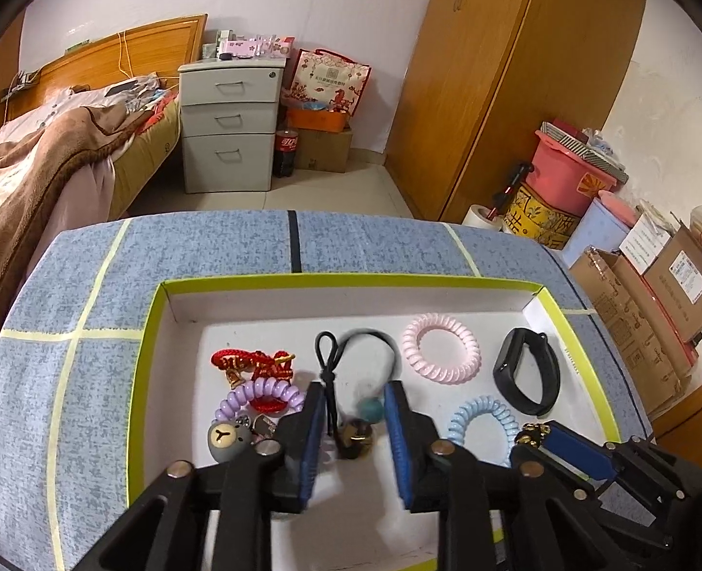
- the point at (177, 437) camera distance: 11.2cm.
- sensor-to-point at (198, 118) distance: 88.9cm.
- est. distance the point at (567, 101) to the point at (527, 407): 108.2cm.
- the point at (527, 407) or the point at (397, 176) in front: The point at (527, 407).
